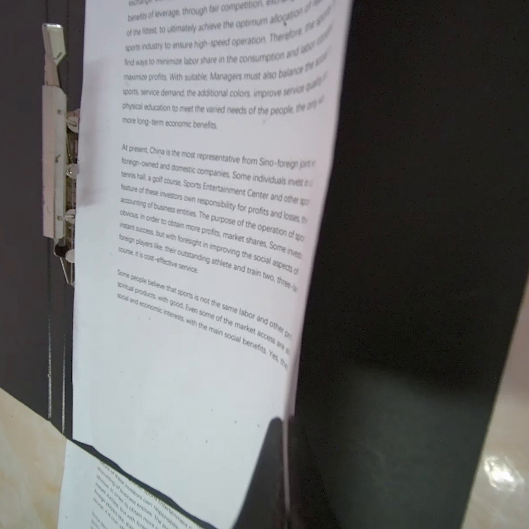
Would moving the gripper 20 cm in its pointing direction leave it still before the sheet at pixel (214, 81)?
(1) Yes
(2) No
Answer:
2
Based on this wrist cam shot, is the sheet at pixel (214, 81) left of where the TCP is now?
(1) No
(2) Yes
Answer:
2
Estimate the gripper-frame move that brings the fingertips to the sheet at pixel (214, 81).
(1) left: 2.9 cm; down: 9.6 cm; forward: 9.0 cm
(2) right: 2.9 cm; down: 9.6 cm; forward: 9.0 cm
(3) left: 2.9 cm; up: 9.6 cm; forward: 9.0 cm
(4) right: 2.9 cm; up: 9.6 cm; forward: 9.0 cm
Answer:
3
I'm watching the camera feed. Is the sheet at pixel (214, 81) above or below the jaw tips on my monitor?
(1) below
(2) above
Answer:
2
